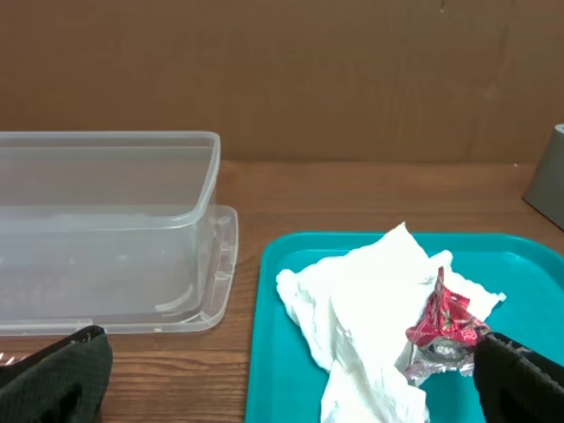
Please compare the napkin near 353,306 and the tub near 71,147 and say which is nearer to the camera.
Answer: The napkin.
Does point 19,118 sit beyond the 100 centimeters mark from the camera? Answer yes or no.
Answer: No.
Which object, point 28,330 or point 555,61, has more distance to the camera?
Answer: Point 555,61.
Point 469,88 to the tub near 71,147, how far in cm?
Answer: 53.4 centimeters.
